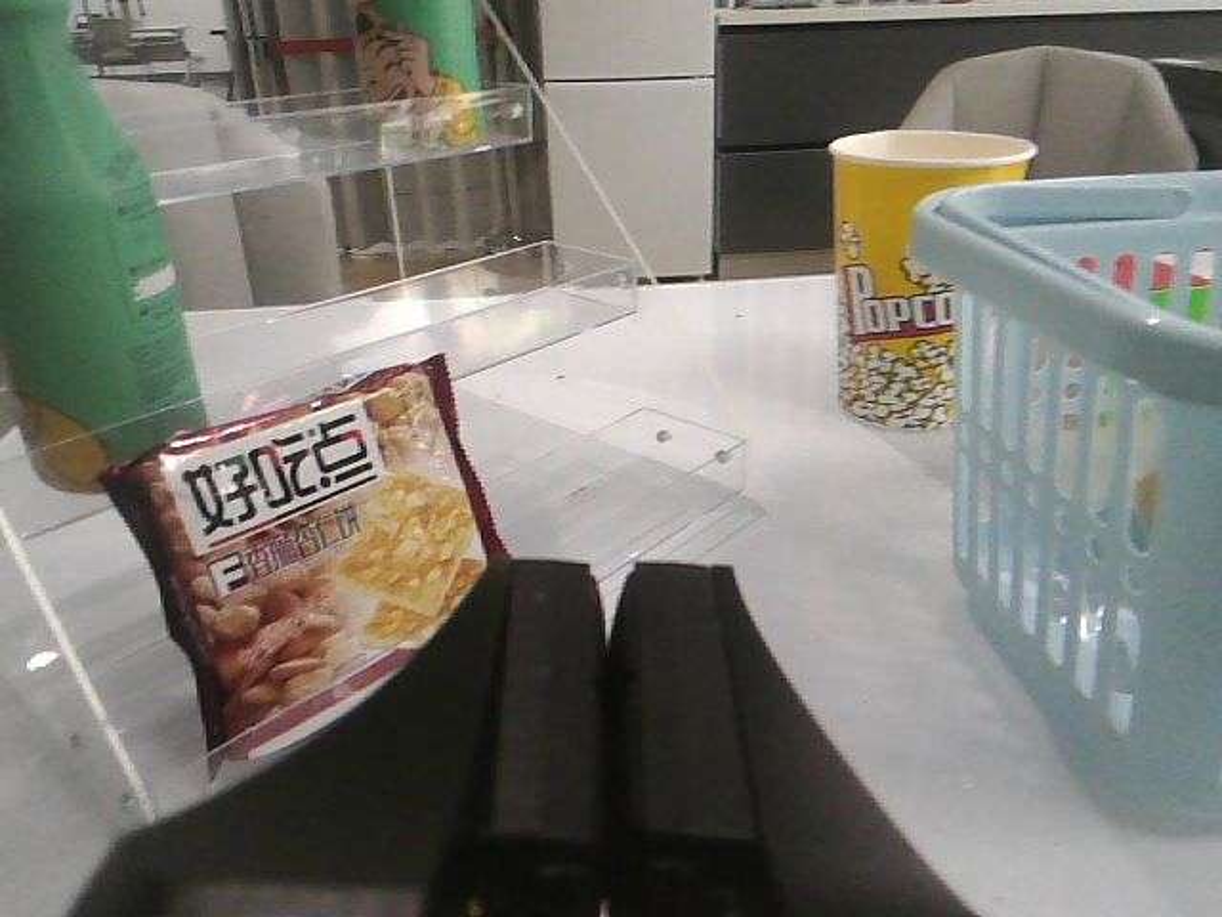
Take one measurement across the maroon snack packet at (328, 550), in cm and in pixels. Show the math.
Actual span ≈ 13.4 cm
Edges: (164, 615), (482, 490)
Apparent span = √((482 − 164)² + (615 − 490)²) = 342 px
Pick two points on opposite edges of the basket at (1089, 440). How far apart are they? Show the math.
Actual span ≈ 23.9 cm
Edges: (1067, 180), (1067, 749)
Apparent span = 749 − 180 = 569 px
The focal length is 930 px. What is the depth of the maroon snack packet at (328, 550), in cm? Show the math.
Distance from the camera = focal length × actual span ÷ apparent span = 930 × 13.4 ÷ 342 = 36.4 cm
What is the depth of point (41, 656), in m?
0.42
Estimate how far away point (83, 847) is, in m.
0.33
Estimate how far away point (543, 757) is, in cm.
7.8
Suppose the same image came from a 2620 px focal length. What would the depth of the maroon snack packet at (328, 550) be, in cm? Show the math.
Distance from the camera = focal length × actual span ÷ apparent span = 2620 × 13.4 ÷ 342 = 102.7 cm
